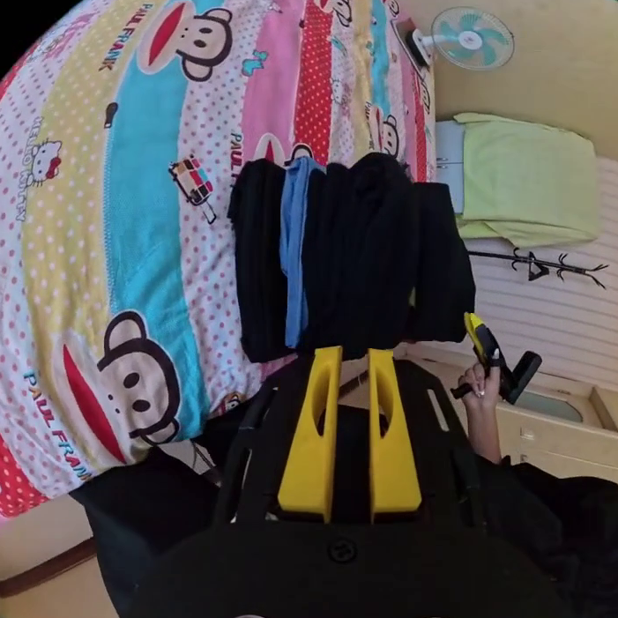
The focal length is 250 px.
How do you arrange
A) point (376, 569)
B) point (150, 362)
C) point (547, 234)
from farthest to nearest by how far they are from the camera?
1. point (547, 234)
2. point (150, 362)
3. point (376, 569)

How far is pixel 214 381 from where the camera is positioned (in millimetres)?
365

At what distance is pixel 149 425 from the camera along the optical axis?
0.935ft

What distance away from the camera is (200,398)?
344 millimetres

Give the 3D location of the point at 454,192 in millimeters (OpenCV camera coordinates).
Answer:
(1045, -940, 1596)

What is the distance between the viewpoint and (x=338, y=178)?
0.35 meters

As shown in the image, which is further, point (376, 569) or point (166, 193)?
point (166, 193)

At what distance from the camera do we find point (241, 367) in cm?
39.5

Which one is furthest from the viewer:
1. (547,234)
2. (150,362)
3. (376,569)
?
(547,234)

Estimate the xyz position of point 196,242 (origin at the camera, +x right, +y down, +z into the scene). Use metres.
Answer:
(-0.165, -0.099, 0.347)

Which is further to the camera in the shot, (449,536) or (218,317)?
(218,317)

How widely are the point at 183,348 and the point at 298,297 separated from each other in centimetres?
18.7

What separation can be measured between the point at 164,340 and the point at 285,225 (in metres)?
0.24

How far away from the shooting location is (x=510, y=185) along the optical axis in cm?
131.9

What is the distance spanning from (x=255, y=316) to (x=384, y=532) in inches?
14.00

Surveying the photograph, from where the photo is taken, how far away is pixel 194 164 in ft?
1.07

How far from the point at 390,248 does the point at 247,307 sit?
22.8 centimetres

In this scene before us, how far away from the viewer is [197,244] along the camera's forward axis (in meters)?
0.35

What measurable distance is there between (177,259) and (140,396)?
0.614 feet

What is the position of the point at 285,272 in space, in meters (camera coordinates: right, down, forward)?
(-0.038, -0.058, 0.400)

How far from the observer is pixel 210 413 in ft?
1.19

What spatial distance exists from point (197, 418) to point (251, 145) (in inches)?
17.54

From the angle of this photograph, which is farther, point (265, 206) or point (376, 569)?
point (265, 206)
